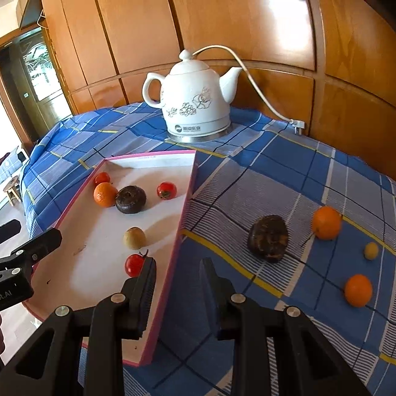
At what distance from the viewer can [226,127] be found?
392 mm

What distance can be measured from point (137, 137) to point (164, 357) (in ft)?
1.50

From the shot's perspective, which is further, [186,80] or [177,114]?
[177,114]

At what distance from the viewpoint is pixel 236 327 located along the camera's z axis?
0.210 feet

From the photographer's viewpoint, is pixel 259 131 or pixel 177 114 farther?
pixel 259 131

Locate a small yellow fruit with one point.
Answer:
(371,250)

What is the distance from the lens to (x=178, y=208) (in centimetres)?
24.9

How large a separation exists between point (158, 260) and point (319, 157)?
35.6 centimetres

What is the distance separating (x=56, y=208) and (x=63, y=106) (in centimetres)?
430.9

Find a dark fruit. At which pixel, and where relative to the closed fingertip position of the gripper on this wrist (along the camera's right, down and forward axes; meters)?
[268, 242], offset (0.086, -0.002, 0.053)

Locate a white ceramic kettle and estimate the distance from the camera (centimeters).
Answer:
(197, 101), 32.3 centimeters

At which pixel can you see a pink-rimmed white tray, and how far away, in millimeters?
[108,237], 226 millimeters

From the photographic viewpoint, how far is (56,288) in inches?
6.74

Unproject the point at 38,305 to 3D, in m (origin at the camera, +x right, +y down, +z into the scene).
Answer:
(-0.208, 0.140, 0.147)

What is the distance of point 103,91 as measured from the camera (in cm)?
79.8

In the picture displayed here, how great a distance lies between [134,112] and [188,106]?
1.336 ft

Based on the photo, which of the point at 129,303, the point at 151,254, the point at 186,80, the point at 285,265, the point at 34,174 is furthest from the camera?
the point at 34,174

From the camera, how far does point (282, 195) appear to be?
0.25m

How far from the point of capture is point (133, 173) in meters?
0.33

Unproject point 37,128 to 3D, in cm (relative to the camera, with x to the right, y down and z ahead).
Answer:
(-339.2, -163.2, 273.9)

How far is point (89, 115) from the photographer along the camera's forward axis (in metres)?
0.71
